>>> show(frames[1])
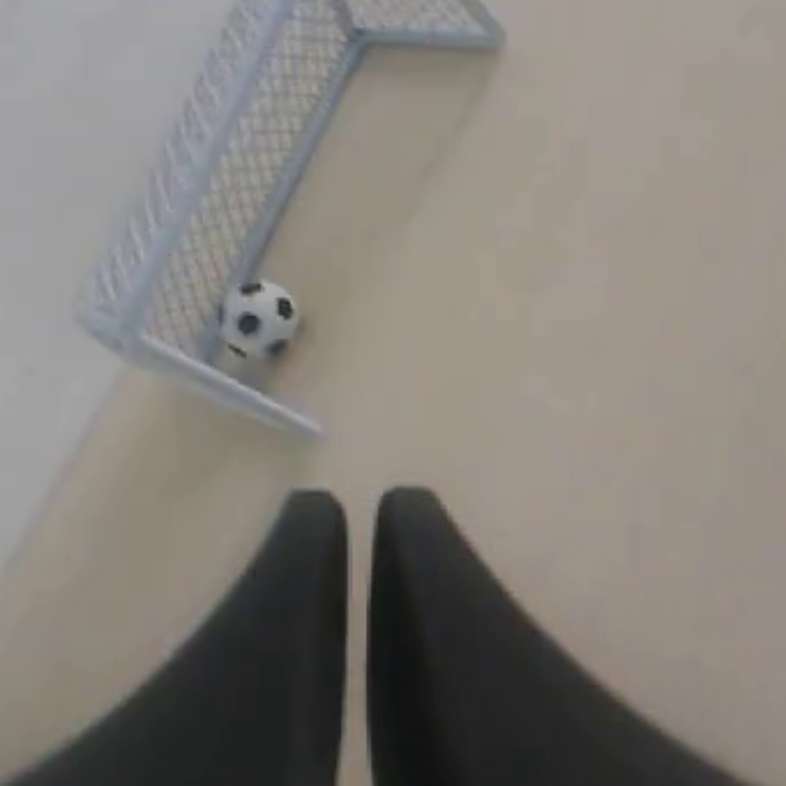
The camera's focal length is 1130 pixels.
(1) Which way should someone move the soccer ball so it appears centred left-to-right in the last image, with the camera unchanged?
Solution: right
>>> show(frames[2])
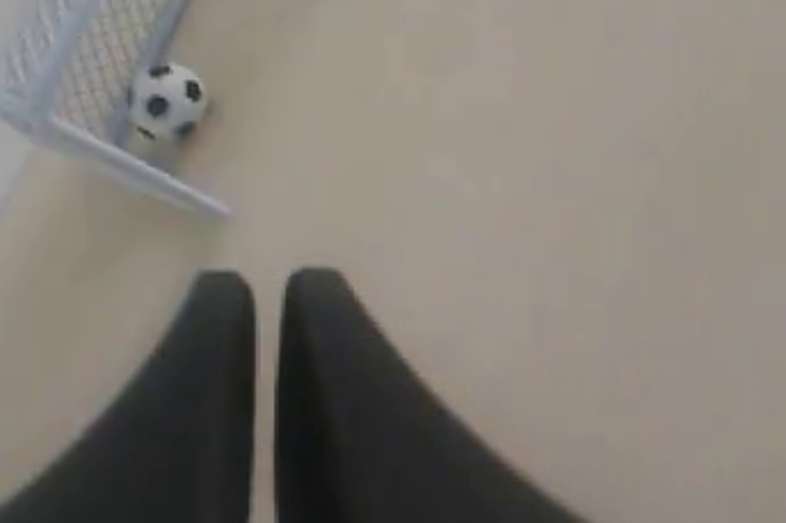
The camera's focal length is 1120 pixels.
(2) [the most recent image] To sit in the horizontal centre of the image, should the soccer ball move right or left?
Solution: right
